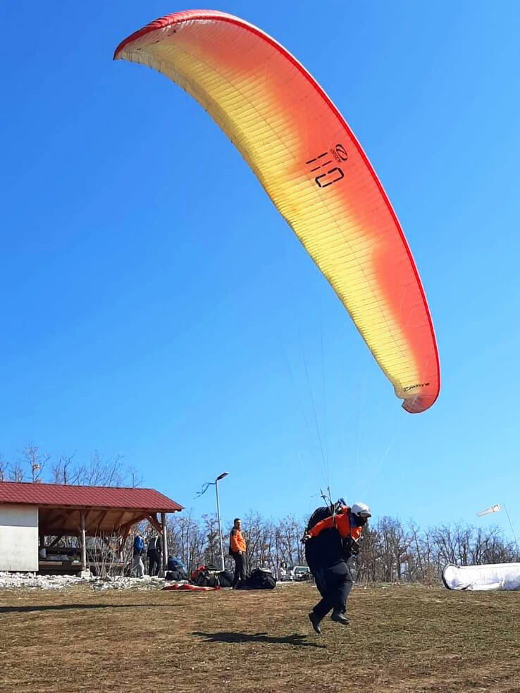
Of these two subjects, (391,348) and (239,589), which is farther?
(239,589)

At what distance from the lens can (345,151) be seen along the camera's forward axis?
948 cm

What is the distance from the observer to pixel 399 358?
34.7ft

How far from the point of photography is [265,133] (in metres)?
9.66

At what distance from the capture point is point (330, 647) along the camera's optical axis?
689 cm

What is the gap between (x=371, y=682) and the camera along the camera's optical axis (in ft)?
18.1

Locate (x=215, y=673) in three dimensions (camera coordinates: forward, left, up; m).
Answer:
(5.71, 0.36, -2.64)

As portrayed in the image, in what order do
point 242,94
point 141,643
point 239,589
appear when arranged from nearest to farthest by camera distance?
point 141,643 → point 242,94 → point 239,589

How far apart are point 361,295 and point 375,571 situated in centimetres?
5137

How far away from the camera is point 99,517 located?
26.2 meters

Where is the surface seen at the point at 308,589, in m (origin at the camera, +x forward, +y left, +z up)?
(12.37, -0.85, -4.25)

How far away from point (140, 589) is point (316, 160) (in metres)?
9.14

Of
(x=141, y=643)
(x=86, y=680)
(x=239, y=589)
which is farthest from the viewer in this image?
(x=239, y=589)

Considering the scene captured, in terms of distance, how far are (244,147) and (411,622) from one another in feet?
21.5

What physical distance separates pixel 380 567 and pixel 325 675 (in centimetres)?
6214

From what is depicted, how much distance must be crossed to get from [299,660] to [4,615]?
4.42 meters

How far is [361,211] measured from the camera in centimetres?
970

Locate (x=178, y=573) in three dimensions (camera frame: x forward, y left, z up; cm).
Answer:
(1733, 199, -556)

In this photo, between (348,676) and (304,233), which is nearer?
(348,676)

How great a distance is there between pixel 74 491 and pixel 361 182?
18.5 m

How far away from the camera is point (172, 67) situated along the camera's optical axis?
30.0 feet

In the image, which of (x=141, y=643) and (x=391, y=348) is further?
(x=391, y=348)

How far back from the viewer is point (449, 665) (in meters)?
6.17
